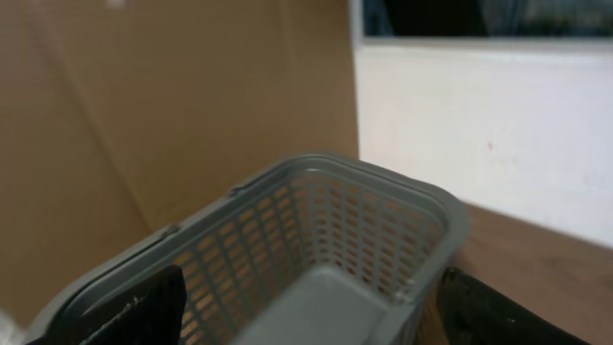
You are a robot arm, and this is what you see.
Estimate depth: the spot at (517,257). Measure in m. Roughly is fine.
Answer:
0.63 m
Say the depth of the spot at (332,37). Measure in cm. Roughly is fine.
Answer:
72 cm
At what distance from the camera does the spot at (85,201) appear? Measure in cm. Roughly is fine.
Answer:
43 cm
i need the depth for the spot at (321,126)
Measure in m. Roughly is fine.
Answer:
0.78 m
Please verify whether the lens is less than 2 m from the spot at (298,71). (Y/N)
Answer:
Y
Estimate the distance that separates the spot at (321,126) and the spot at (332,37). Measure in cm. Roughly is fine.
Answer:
21 cm
